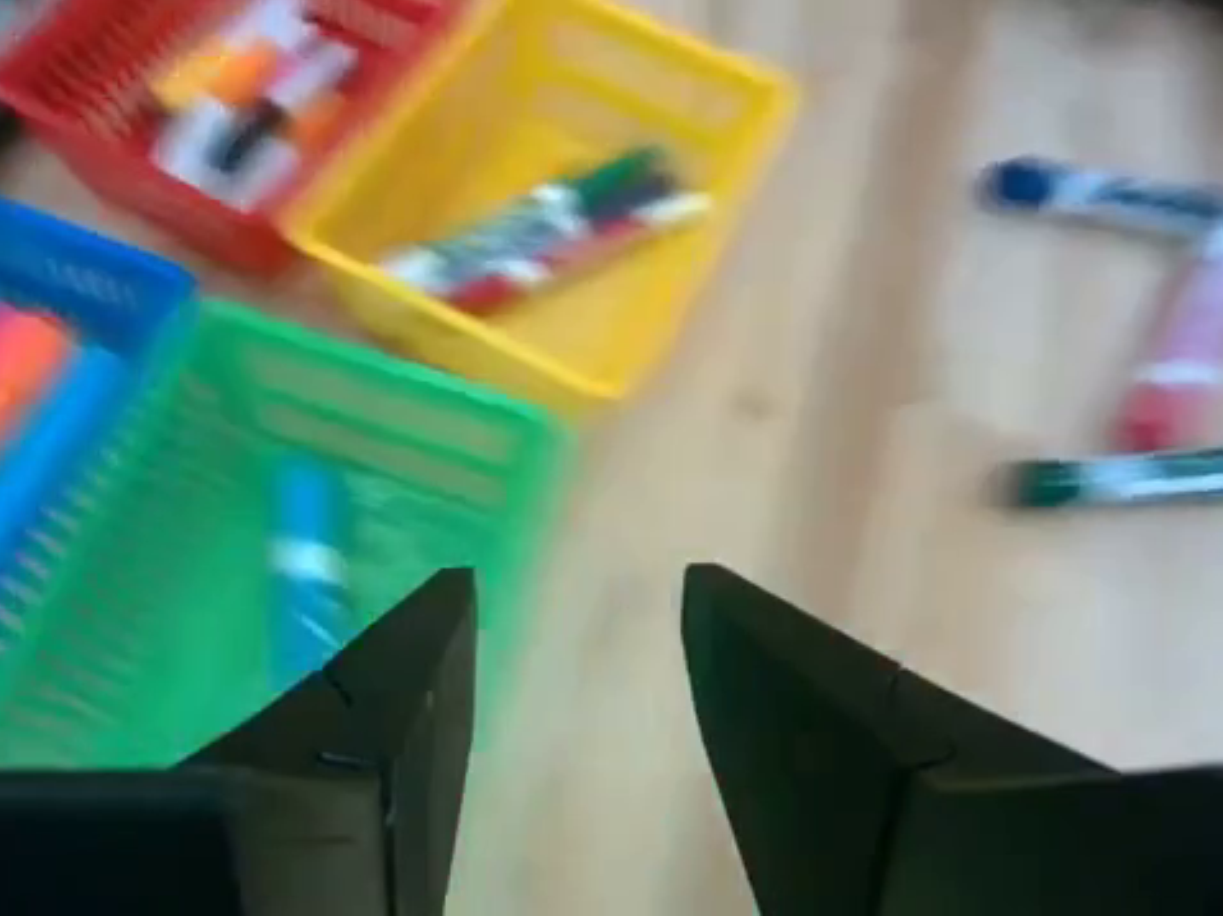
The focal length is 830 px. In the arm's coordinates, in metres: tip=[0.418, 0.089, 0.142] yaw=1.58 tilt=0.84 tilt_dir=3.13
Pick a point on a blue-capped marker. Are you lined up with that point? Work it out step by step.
Blue-capped marker: at (308, 571)
Spot straight below the gripper: (533, 768)
Offset right in the image ≈ -0.067 m
Offset up in the image ≈ 0.050 m
Image right, in the arm's axes = (cos(yaw), sin(yaw)) = (cos(1.58), sin(1.58)) = (-0.009, 1.000)
Image up, in the arm's axes = (-sin(yaw), cos(yaw)) = (-1.000, -0.009)
Move = offset right × image right + offset up × image up = -0.067 × (-0.009, 1.000) + 0.050 × (-1.000, -0.009) = (-0.049, -0.067) m
Target = tip + move = (0.418, 0.089) + (-0.049, -0.067) = (0.369, 0.022) m
Distance to move = √((-0.049)² + (-0.067)²) = 0.083 m
Lined up (within 0.02 m)? 0.083 ≥ 0.02, so no
